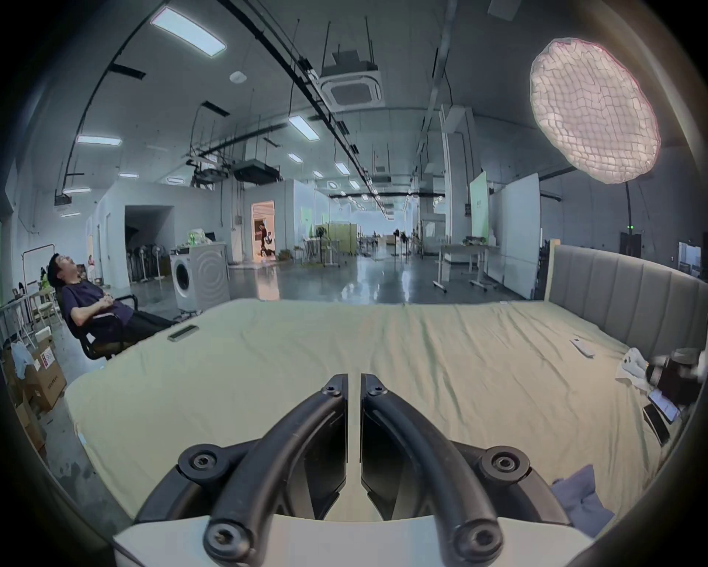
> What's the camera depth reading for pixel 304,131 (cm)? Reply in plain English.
The camera's distance to pixel 304,131 comes out to 393 centimetres.
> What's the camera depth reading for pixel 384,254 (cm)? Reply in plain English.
The camera's distance to pixel 384,254 comes out to 687 centimetres.
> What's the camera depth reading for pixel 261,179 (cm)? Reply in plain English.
The camera's distance to pixel 261,179 comes out to 644 centimetres.
